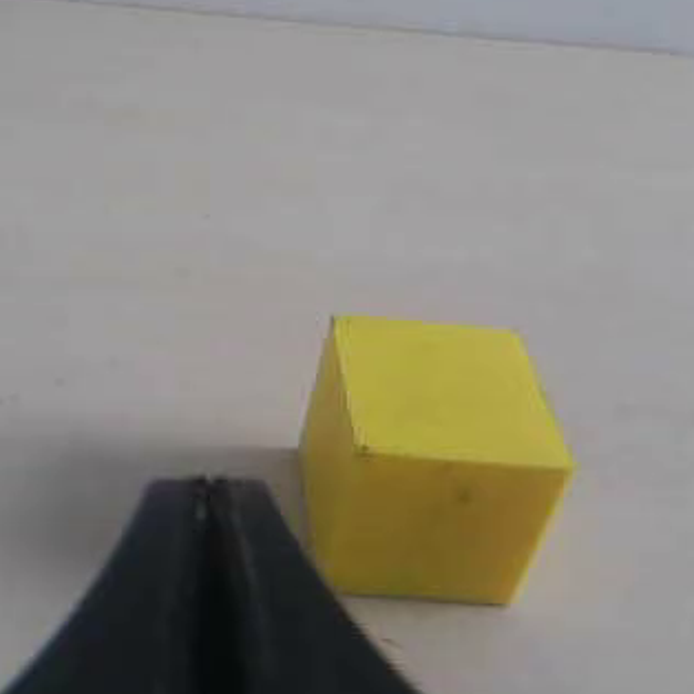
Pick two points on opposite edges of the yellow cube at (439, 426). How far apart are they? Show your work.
Real size ≈ 8.2 cm
Opposite edges: (423, 597), (449, 326)
Size in pixels = √((449 − 423)² + (597 − 326)²) = 272 px
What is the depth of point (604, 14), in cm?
71.0
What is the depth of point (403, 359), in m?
0.33
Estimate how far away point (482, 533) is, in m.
0.31
